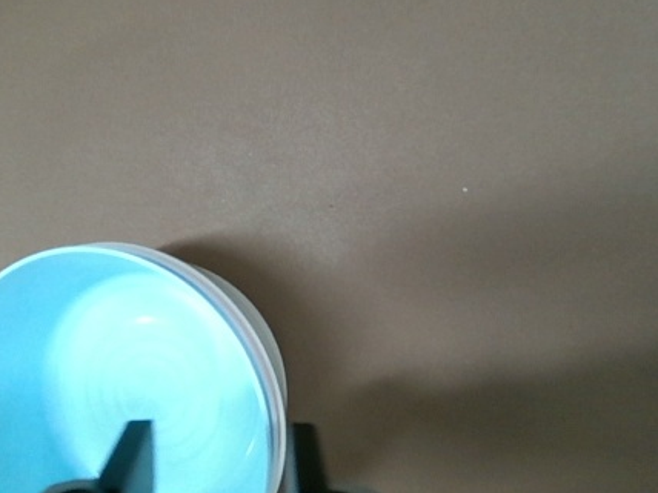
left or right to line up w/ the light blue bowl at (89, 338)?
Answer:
Left
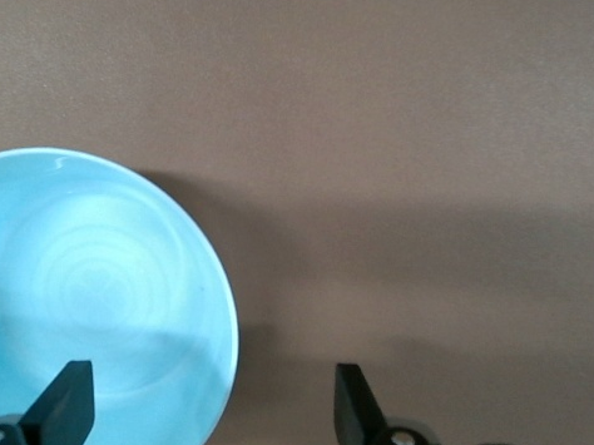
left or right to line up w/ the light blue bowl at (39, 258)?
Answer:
Left
